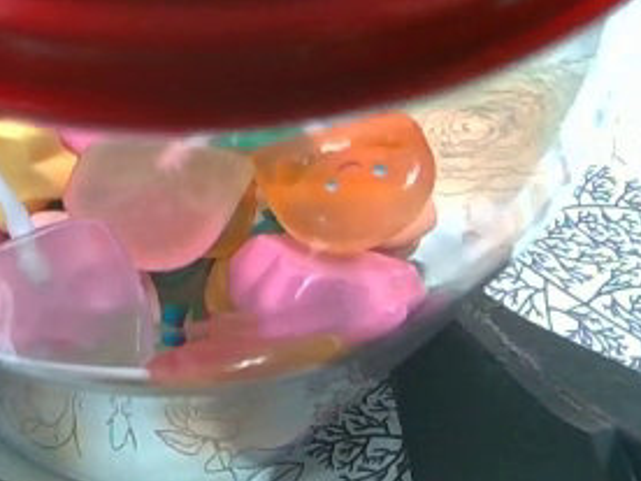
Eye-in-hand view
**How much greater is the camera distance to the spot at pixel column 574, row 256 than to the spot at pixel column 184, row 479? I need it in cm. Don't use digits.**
Four centimetres

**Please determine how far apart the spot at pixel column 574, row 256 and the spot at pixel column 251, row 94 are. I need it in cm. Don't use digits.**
Thirteen centimetres

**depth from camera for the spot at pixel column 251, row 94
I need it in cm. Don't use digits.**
Five centimetres

